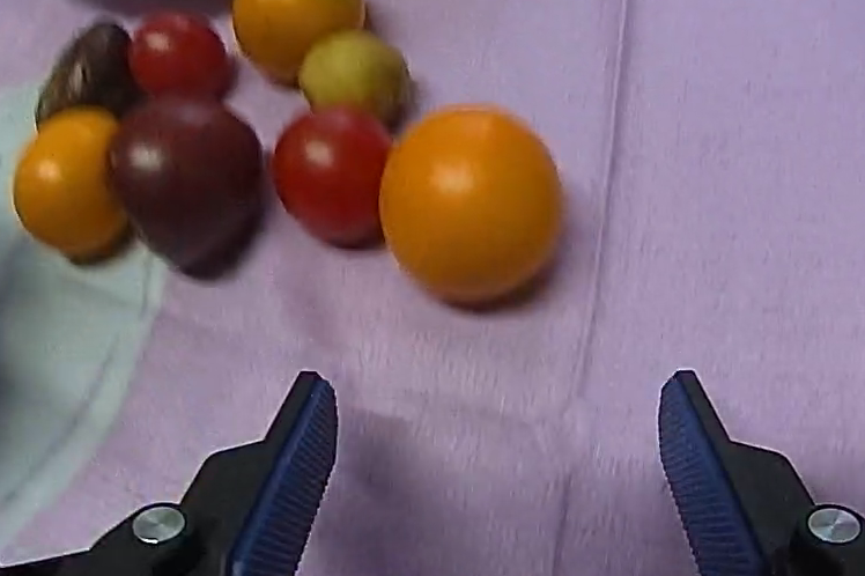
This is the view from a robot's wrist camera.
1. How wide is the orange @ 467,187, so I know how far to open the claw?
Approximately 3.5 centimeters.
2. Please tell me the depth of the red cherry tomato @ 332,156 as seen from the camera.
About 14.8 centimeters from the camera.
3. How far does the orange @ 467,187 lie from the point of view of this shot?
Roughly 13.0 centimeters.
